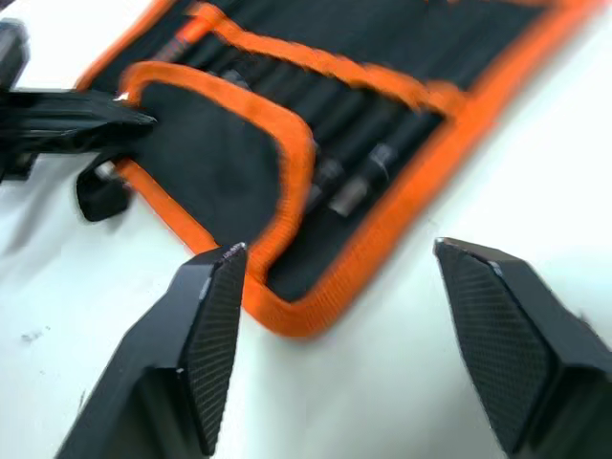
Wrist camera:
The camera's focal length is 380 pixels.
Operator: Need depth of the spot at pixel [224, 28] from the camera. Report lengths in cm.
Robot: 21.1 cm
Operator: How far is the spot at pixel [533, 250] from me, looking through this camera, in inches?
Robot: 3.9 in
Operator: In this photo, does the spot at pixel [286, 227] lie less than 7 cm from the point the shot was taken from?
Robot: nope
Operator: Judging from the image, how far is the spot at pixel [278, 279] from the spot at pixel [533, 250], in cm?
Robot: 7.6 cm
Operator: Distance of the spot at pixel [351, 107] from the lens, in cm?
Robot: 14.6 cm
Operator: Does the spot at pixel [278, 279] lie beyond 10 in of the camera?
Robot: nope
